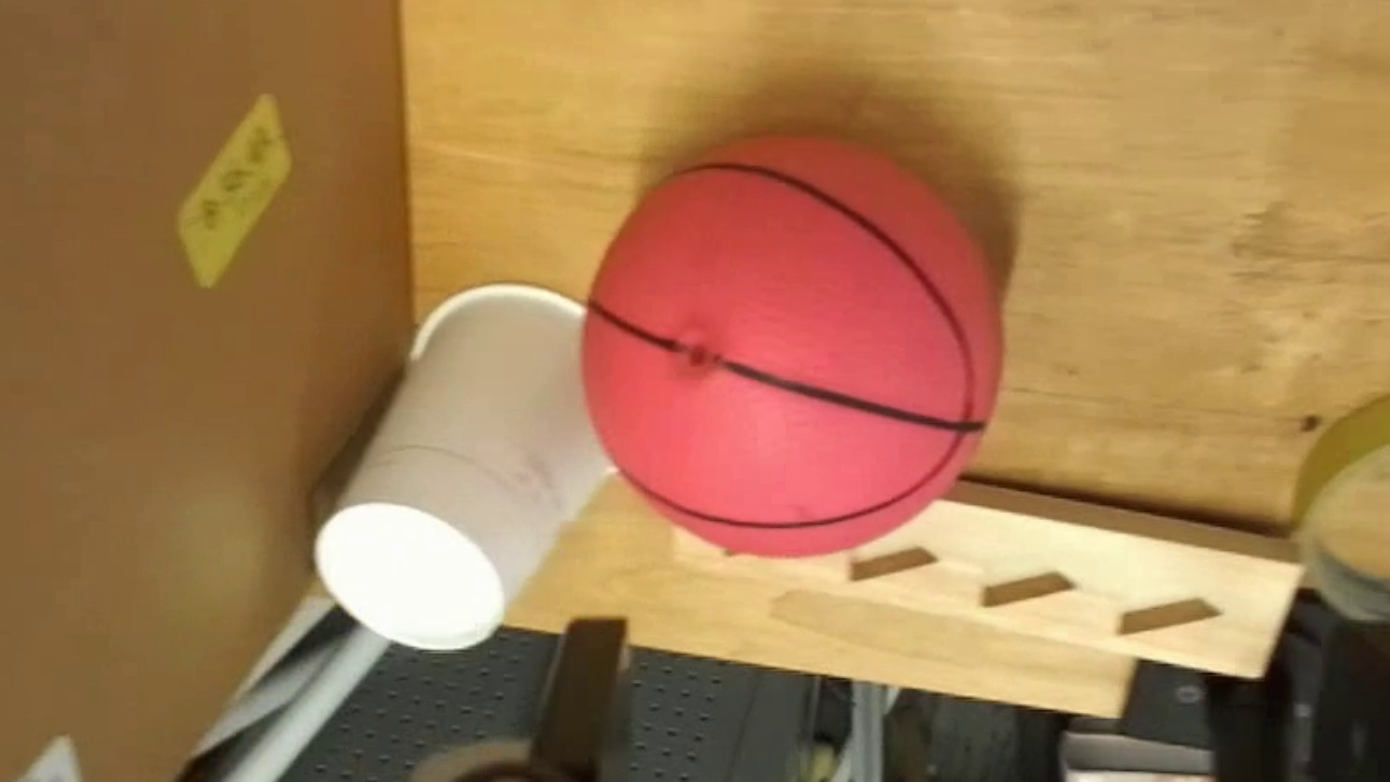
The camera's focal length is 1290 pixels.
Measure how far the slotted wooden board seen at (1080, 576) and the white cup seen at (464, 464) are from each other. 8.3 inches
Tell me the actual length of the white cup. 5.1 inches
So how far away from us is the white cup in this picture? 15.6 inches
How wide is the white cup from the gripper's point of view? 2.8 inches
